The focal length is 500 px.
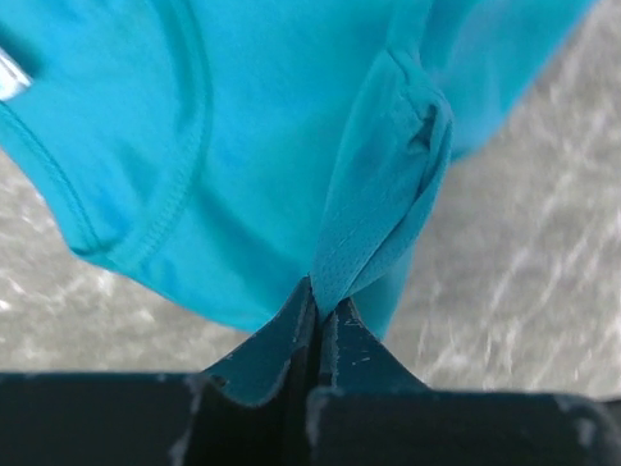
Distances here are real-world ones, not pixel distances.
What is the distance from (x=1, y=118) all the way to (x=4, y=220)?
0.046m

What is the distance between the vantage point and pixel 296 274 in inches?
9.75

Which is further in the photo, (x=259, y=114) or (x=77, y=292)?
(x=77, y=292)

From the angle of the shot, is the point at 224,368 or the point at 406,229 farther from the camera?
the point at 406,229

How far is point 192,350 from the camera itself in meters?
0.266

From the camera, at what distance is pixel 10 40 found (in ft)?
0.653

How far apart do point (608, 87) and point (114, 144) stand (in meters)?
0.227

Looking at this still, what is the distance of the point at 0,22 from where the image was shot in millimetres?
196

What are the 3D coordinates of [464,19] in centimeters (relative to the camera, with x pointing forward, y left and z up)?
(19.8, -6.2, 8.6)

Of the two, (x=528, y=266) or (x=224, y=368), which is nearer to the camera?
(x=224, y=368)

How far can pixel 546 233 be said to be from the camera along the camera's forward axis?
0.841ft

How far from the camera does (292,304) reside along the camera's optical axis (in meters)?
0.121

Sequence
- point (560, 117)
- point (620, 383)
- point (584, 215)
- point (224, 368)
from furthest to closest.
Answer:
point (620, 383) → point (584, 215) → point (560, 117) → point (224, 368)

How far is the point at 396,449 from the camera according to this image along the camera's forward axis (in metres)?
0.031

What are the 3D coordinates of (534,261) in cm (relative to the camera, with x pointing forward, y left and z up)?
(26.3, -12.1, -1.6)

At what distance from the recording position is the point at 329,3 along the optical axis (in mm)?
202

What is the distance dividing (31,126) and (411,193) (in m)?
0.164

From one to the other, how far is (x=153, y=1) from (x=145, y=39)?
14mm

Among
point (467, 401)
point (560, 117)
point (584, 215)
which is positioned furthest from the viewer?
point (584, 215)

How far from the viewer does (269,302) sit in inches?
9.75

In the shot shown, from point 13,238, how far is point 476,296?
0.752ft

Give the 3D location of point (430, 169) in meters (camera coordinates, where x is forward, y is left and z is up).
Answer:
(0.139, -0.034, 0.018)

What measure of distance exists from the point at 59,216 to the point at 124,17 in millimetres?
91
